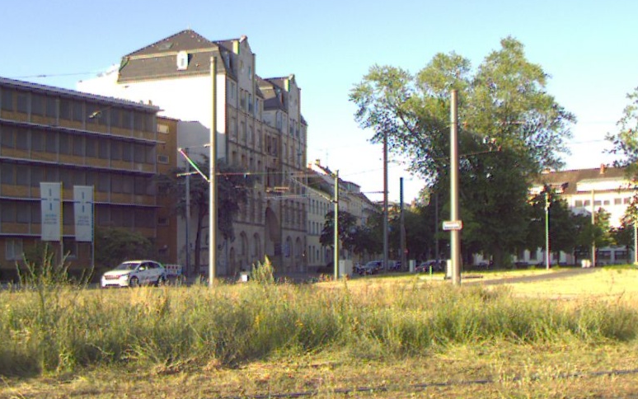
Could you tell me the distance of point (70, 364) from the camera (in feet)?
30.2

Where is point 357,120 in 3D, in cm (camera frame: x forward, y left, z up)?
(7871, -343, 712)

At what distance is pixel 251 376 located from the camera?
8.88 metres

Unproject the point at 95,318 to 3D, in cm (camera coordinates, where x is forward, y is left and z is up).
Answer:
(1173, 334, -170)

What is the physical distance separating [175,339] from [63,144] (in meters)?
65.6

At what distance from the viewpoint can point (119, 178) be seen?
77380 mm

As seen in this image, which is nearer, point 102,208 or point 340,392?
point 340,392

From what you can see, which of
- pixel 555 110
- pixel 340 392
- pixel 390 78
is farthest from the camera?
pixel 555 110

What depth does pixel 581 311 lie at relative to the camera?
561 inches

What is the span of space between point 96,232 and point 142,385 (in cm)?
5630

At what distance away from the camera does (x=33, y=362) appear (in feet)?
30.7

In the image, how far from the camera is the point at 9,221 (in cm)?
6701

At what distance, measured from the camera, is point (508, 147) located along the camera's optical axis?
3055 inches

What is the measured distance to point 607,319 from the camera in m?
15.1

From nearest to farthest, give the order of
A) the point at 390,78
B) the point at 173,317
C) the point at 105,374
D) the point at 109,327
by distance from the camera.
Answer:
the point at 105,374 → the point at 109,327 → the point at 173,317 → the point at 390,78

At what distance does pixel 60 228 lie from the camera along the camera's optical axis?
69.7 metres

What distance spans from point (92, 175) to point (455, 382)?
230ft

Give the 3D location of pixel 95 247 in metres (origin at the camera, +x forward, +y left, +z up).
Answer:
(63.42, 17.97, -3.70)

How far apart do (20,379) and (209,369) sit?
7.14ft

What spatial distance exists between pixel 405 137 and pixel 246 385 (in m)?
70.2

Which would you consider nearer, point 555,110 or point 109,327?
point 109,327

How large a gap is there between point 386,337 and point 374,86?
66789 millimetres

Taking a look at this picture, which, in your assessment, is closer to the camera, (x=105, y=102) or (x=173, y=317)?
(x=173, y=317)
